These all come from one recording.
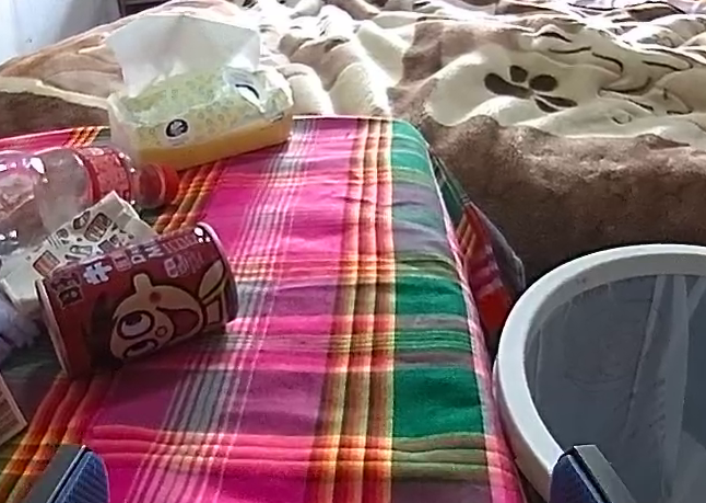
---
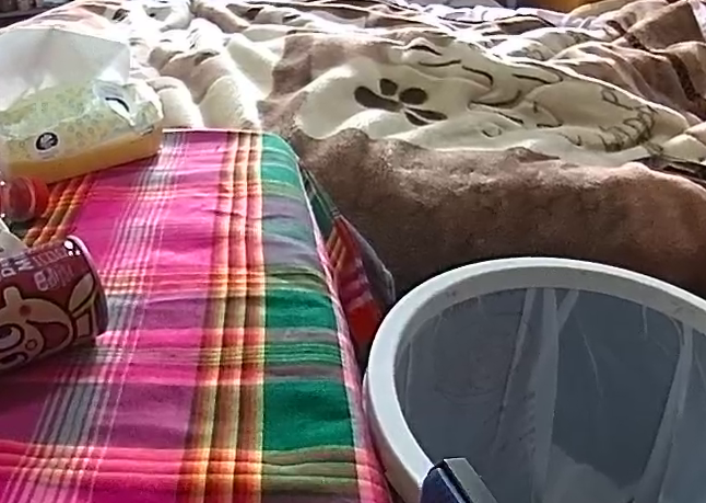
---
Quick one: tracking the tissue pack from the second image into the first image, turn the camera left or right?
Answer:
right
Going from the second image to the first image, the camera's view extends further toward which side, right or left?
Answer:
left
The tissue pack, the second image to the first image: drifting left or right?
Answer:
right
